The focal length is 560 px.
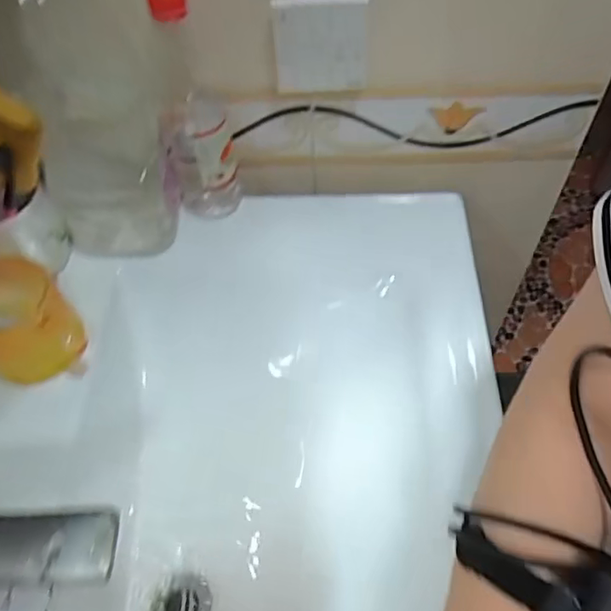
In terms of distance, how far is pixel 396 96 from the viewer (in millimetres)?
567

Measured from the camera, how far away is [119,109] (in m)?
0.504

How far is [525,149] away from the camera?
626 mm

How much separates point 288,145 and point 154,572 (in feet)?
1.512

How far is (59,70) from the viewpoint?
0.459 m

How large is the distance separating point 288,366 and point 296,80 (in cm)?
31.6

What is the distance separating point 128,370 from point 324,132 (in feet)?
1.115

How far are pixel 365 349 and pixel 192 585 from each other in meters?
0.313

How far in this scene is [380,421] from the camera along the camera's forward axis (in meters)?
0.667

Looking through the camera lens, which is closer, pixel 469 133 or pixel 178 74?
pixel 178 74

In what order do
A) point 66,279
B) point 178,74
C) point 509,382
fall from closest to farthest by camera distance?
1. point 178,74
2. point 66,279
3. point 509,382

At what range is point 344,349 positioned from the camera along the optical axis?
2.221ft

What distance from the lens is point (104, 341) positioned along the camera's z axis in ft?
2.056

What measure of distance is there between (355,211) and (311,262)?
0.078 meters

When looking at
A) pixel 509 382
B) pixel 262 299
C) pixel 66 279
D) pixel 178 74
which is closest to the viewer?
pixel 178 74

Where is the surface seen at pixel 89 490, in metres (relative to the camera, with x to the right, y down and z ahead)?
(-0.215, 0.185, 0.570)

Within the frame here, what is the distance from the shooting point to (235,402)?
66.4cm

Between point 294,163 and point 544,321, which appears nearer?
point 294,163

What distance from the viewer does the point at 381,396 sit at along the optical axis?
672mm

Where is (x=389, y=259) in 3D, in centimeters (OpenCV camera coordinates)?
(9.8, -5.3, 65.3)

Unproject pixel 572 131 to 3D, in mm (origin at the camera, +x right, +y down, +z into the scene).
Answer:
(290, -189, 606)

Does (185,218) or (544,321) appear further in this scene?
(544,321)

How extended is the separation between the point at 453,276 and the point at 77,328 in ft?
1.318
